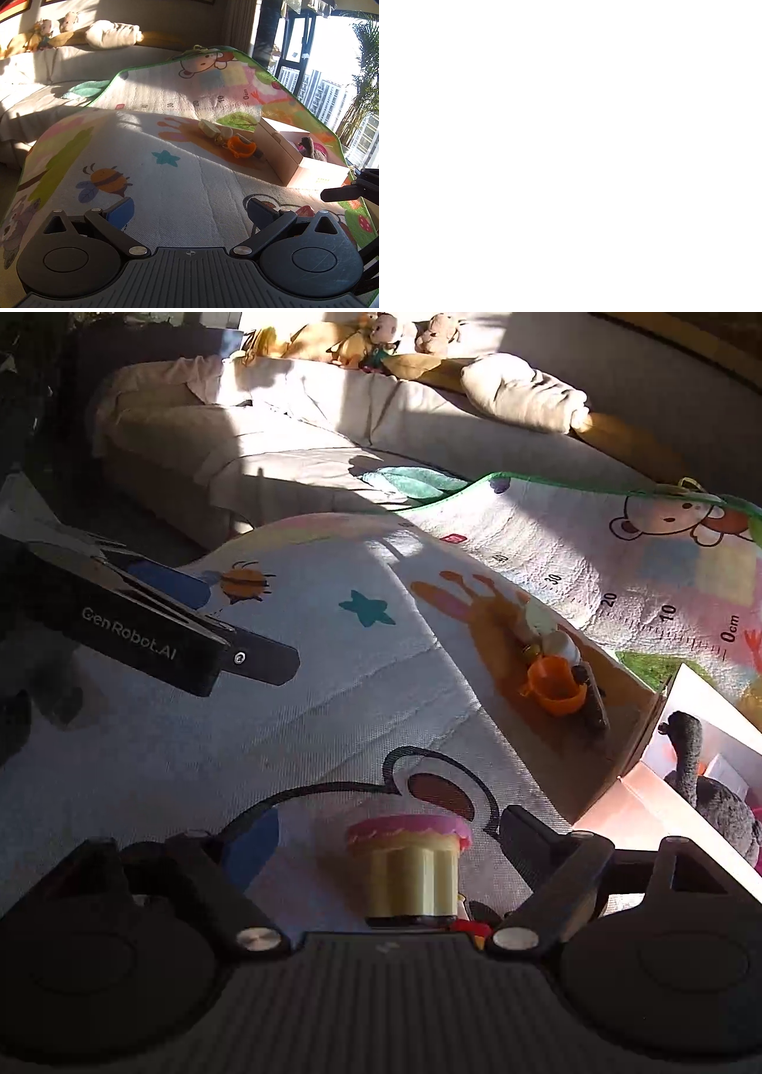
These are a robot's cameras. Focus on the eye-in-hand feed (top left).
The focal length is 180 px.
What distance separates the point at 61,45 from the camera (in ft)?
2.885

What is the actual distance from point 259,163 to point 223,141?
0.302ft

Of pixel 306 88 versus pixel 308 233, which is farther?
pixel 306 88

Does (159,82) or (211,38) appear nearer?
(159,82)

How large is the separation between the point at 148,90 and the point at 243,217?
66.1 centimetres

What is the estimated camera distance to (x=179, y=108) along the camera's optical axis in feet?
2.175

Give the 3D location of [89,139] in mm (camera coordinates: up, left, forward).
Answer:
(32, 197, 307)

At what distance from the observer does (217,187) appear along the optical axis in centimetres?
25.9

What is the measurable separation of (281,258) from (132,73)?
0.866 meters

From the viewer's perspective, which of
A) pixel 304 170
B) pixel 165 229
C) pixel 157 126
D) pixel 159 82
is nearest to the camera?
pixel 165 229

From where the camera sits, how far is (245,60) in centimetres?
67.8

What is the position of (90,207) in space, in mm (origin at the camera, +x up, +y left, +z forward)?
(-56, 107, 164)

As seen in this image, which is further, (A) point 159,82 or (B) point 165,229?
(A) point 159,82

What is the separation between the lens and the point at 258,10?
75.4 cm

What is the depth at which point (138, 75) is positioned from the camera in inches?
29.09

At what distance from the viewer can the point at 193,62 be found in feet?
2.358

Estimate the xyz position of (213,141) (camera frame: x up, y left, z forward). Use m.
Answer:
(0.033, -0.052, 0.391)

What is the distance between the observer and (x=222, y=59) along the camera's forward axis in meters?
0.689

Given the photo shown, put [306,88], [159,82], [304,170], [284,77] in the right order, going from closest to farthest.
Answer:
[304,170]
[159,82]
[306,88]
[284,77]

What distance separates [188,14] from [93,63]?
826 millimetres

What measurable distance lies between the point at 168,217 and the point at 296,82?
323.8cm

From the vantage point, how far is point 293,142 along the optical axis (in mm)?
469

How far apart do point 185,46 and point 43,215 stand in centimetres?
128.6
